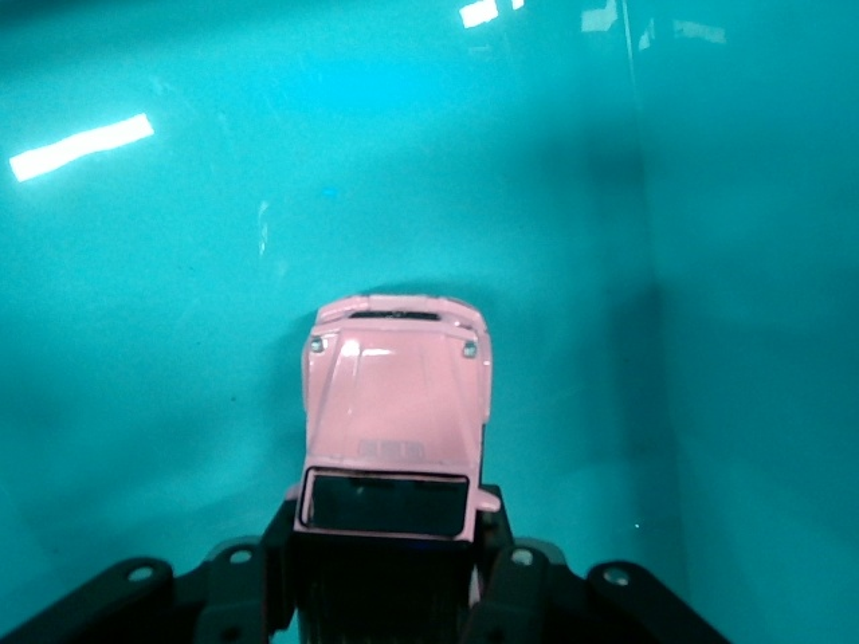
To find the turquoise bin at (624, 175) in a copy of this photo rotated 180 degrees, should you look on the right or left?
(A) right
(B) left
B

In a top-bottom mirrored copy of this photo, which side shows the turquoise bin at (624, 175), right or left?
(A) right
(B) left
A

